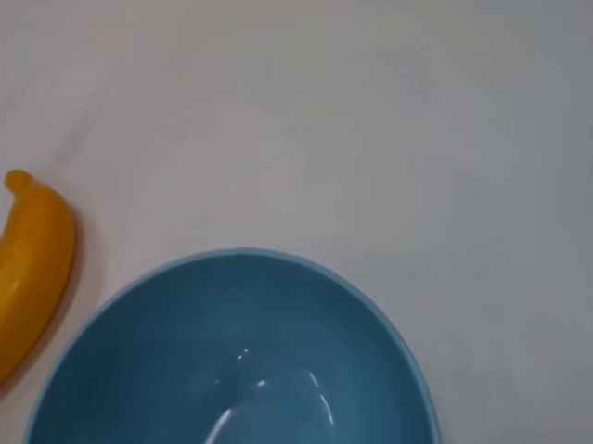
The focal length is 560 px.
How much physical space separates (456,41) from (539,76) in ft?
0.178

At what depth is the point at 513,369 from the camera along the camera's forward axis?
25.0cm

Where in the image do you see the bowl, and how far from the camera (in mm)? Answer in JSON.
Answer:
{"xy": [241, 361], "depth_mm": 256}

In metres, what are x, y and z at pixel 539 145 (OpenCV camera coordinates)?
(0.128, -0.041, 0.297)

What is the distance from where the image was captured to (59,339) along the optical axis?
1.016 ft

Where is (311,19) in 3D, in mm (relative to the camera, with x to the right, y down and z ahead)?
(10, -135, 375)

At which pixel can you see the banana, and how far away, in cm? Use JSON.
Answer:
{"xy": [32, 268], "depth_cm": 29.2}

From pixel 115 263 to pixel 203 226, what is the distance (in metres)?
0.055

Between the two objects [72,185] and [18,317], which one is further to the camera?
[72,185]

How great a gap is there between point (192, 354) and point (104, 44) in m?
0.262

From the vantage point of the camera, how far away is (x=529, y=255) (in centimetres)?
27.1

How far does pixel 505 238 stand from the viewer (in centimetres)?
27.8

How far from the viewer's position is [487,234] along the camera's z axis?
0.922 ft

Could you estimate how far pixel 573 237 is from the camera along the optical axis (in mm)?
271

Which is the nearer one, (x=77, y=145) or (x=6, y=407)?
(x=6, y=407)

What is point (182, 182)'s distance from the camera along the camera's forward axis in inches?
13.35

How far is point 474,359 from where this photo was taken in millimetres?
256

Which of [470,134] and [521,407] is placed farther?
[470,134]

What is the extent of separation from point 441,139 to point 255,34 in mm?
151
